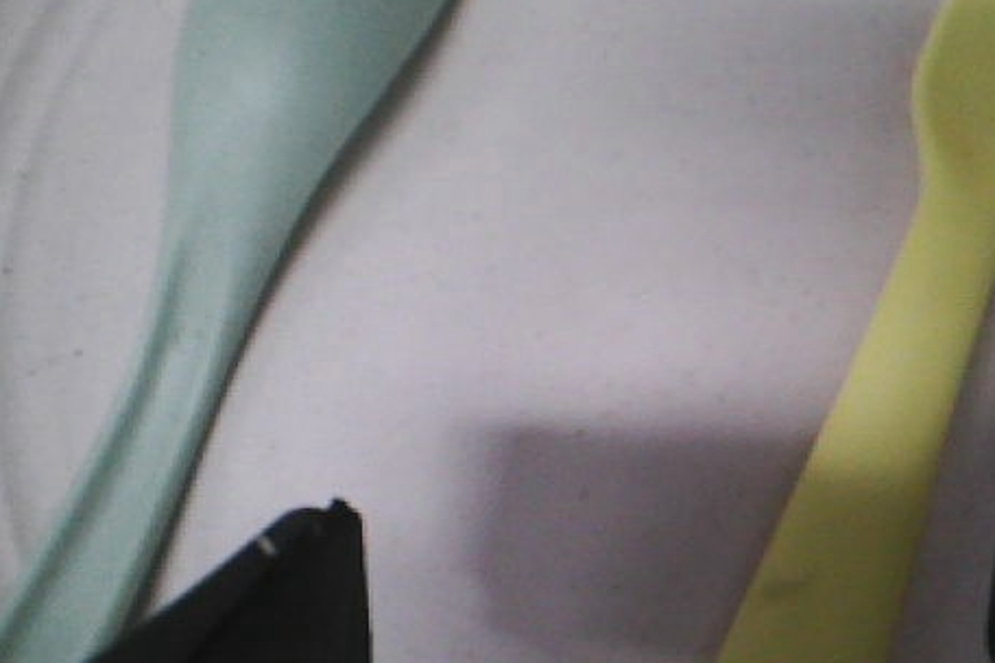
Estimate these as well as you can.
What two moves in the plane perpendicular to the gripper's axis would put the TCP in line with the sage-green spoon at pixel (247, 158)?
5.9 cm to the left; 3.5 cm up.
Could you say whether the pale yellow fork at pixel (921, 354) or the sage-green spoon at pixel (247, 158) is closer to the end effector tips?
The pale yellow fork.
